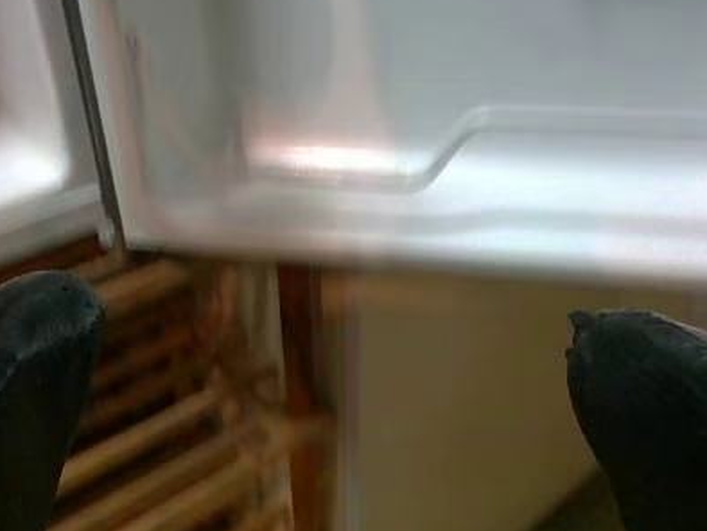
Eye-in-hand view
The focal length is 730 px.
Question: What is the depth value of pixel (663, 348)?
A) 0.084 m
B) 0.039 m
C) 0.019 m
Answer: A

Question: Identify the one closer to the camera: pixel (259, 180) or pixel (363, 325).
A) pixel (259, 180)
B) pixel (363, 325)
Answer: A

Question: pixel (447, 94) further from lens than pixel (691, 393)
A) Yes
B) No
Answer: A

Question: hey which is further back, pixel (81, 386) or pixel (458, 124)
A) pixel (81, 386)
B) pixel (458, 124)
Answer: B

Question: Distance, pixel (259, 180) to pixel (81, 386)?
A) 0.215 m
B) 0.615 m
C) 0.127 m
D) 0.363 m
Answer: A

